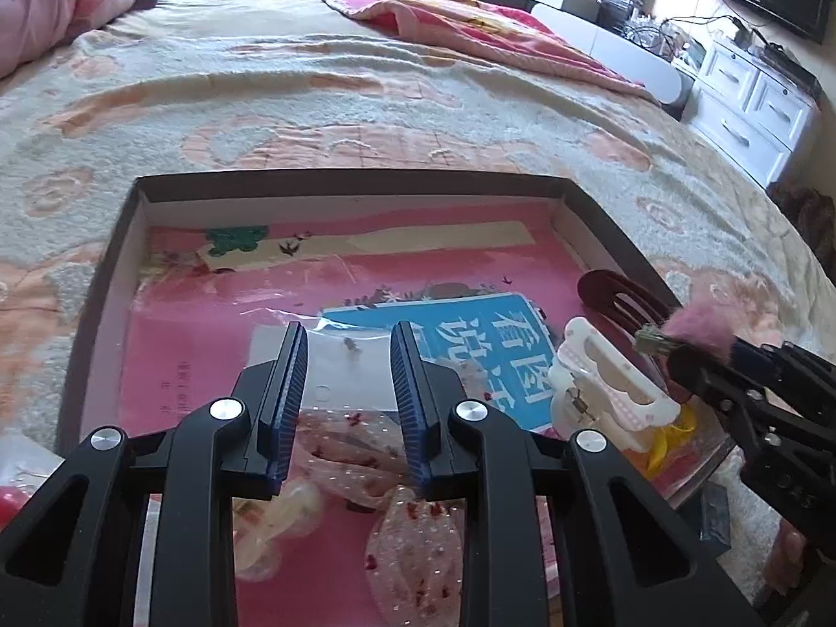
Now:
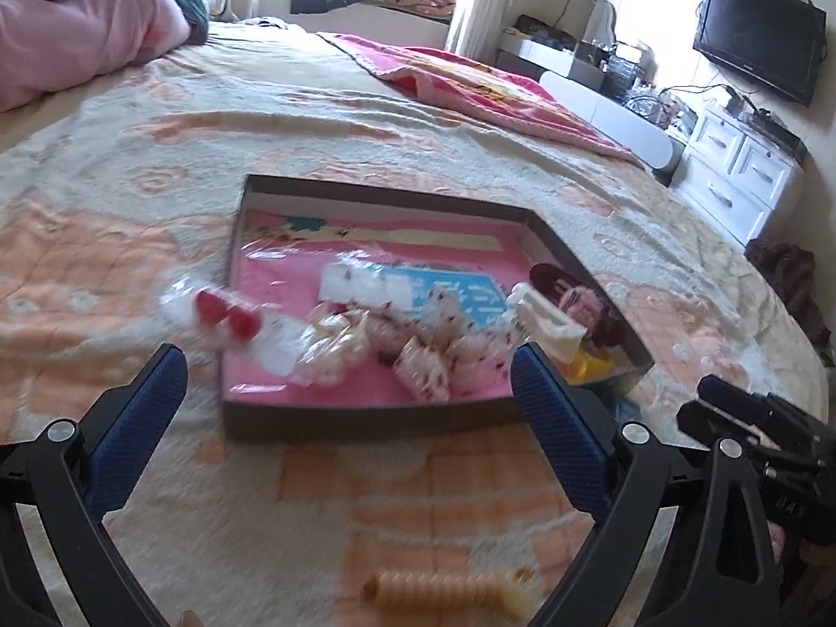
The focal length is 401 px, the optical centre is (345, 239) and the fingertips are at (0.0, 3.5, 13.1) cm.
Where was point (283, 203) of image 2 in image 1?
[200, 211]
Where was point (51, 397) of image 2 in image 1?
out of view
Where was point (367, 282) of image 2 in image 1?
[324, 361]
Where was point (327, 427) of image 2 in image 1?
out of view
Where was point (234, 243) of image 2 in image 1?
[105, 300]
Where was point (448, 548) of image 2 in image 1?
out of view
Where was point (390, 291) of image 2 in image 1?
[363, 370]
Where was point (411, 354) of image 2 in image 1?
[397, 544]
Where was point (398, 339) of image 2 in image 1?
[375, 485]
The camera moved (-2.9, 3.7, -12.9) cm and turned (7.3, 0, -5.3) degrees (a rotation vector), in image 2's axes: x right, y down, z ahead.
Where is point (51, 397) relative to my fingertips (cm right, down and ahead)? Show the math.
Match in image 1: out of view, so can't triangulate
Depth ≈ 16.1 cm
Right of the camera ≈ -16.0 cm
Down from the camera ≈ 8.6 cm
From the fingertips = (right, down, depth) - fingertips = (-16.0, 8.6, 16.1) - (0.0, 3.5, 13.1) = (-16.0, 5.1, 3.0) cm
Would closing now pinch that exact spot? no
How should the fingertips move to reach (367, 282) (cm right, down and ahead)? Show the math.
Match in image 1: (324, 361)
Lens distortion: small
With the camera's turn undone = (324, 361) rotated by (-7.3, 0, 5.3) degrees = (309, 417)
Parallax in y = 417 - 282 = 135 px
Pixels from centre = 417 - 239 = 178 px
Depth = (focal length · move down - pixels from centre · move ahead) / parallax = (401 · 3.7 - 178 · (-12.9)) / 135 = (1483.7 - (-2296.2)) / 135 = 3779.9 / 135 = 28.0 cm
Right of the camera = (x - centre x) · depth / focal length = (367 - 345) · 28.0 / 401 = 1.5 cm
Down from the camera = (y - centre y) · depth / focal length = (282 - 239) · 28.0 / 401 = 3.0 cm
From the fingertips = (right, down, depth) - fingertips = (1.5, 3.0, 28.0) - (0.0, 3.5, 13.1) = (1.5, -0.5, 14.9) cm
Would closing now pinch that exact spot? no
